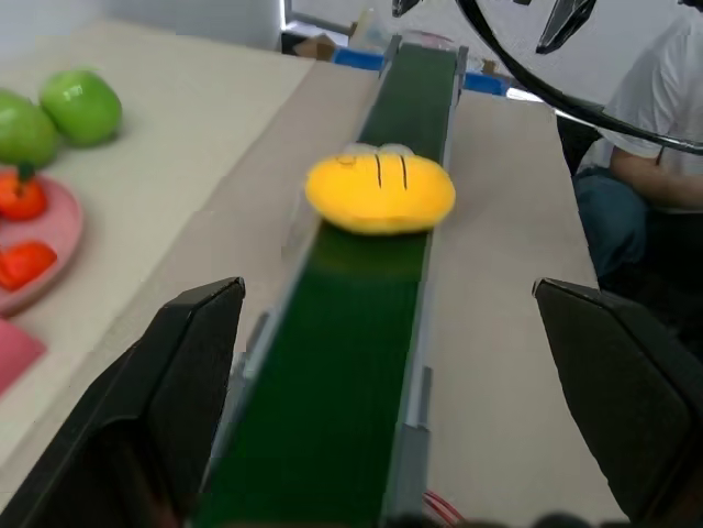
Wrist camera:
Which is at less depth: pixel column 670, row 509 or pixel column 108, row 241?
pixel column 670, row 509
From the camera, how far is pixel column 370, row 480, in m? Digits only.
0.192
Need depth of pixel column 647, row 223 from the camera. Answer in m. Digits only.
0.875
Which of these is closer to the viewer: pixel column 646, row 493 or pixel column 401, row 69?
pixel column 646, row 493
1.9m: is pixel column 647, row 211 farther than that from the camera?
No
